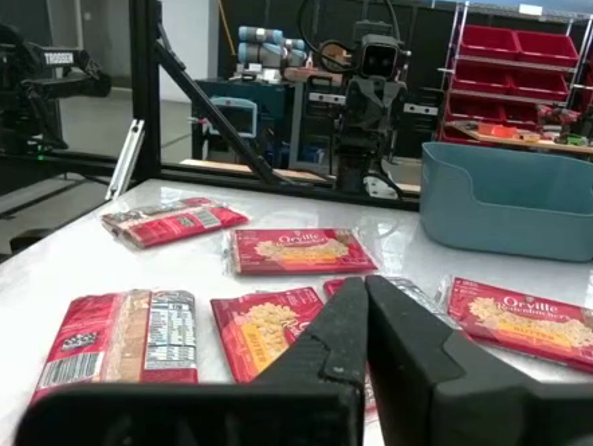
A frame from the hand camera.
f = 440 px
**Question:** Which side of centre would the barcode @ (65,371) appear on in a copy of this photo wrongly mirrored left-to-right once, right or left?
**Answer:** right

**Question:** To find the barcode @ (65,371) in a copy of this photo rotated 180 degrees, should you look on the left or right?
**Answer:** right

